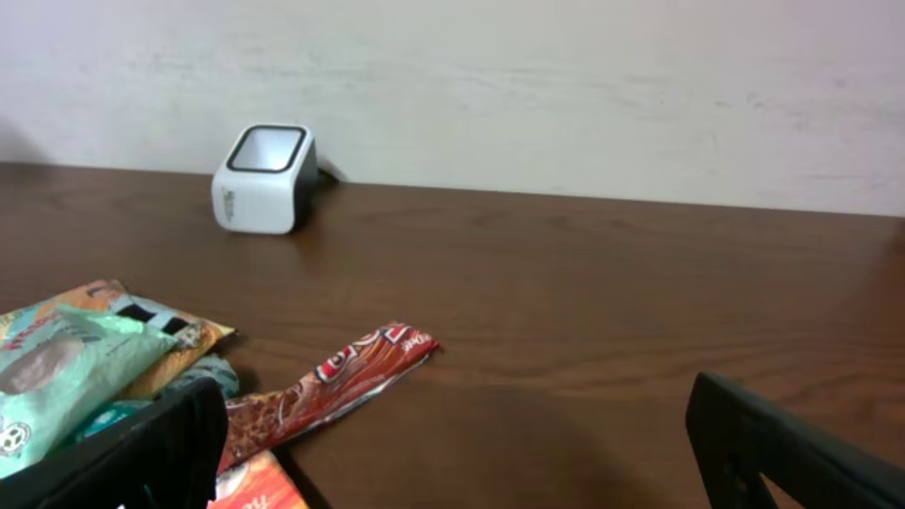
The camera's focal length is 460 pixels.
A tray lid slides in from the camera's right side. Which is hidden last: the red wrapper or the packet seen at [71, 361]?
The packet
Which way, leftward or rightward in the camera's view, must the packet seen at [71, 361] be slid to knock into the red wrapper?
Rightward
